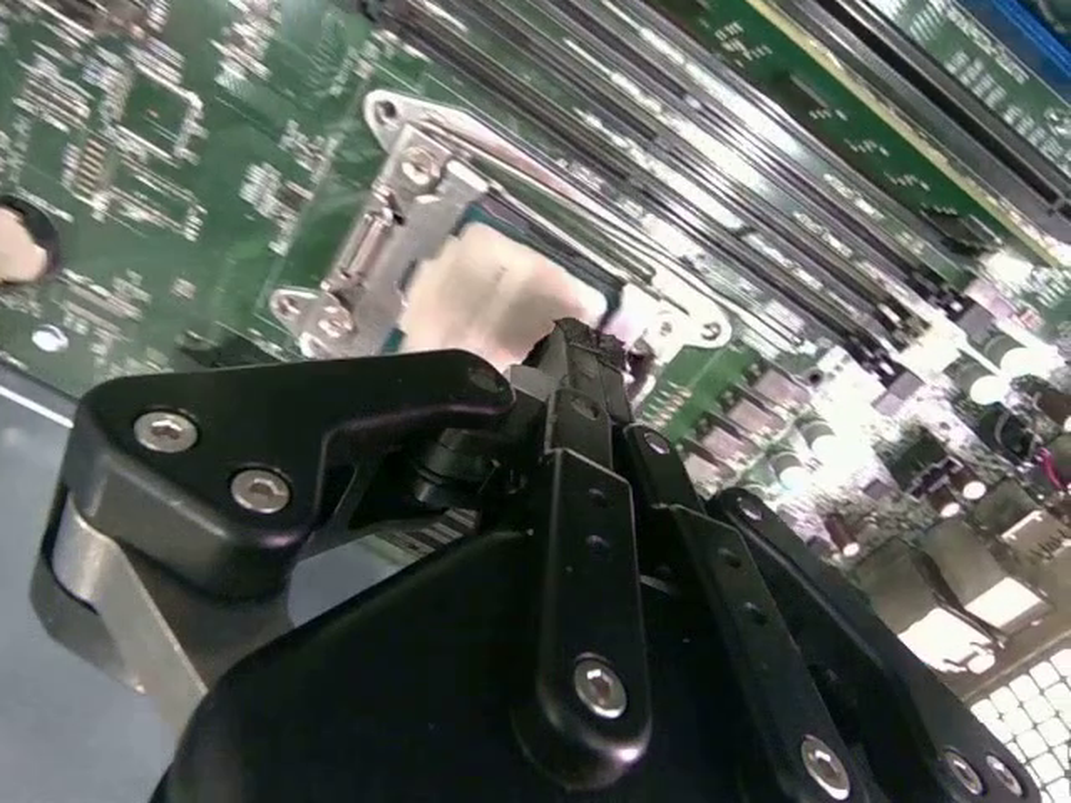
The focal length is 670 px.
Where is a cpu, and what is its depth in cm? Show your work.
Pixel: (476, 288)
Edge pixels: (411, 281), (599, 319)
Apparent size = sqrt((599 - 411)^2 + (319 - 281)^2) = 192 px
Real size: about 4.8 cm
Distance from the camera = focal length * real size / apparent size = 670 * 4.8 / 192 = 16.8 cm
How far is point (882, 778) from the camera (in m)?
0.081
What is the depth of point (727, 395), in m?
0.179
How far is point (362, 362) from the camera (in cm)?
9.8
